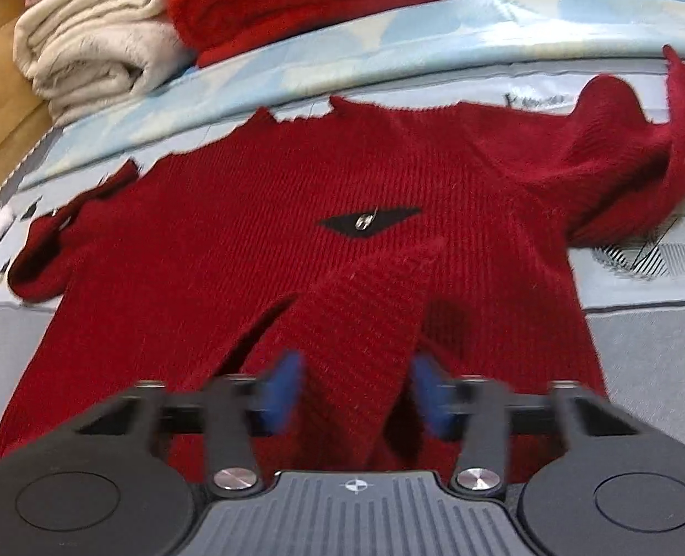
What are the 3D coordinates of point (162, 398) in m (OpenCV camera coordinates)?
(-0.040, 0.027, 0.083)

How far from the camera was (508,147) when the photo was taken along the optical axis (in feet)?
1.047

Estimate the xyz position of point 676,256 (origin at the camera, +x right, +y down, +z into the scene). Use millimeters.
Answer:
(234, -13, 219)

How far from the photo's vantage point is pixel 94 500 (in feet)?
0.157

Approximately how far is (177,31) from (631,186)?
85.3cm

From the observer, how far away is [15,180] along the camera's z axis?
33.23 inches

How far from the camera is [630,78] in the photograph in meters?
0.350

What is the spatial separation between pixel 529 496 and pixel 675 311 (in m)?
0.236

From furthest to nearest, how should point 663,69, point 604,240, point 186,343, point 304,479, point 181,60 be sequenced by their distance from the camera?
point 181,60, point 663,69, point 186,343, point 604,240, point 304,479

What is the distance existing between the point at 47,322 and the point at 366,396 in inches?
17.45

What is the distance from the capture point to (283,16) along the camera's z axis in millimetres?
673

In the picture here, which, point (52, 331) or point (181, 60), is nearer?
point (52, 331)

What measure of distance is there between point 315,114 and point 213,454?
475 mm

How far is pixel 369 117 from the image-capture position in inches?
15.83

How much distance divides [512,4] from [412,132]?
16.07 inches

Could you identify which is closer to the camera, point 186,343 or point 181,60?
point 186,343

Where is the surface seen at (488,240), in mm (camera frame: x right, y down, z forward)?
(95, -24, 257)

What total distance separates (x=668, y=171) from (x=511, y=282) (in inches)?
5.73

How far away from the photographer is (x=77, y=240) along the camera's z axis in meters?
0.440

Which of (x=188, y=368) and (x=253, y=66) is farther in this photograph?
(x=253, y=66)

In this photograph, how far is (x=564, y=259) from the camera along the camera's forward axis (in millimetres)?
227

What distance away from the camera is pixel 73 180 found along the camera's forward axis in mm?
649

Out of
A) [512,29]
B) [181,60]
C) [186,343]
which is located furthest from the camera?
[181,60]
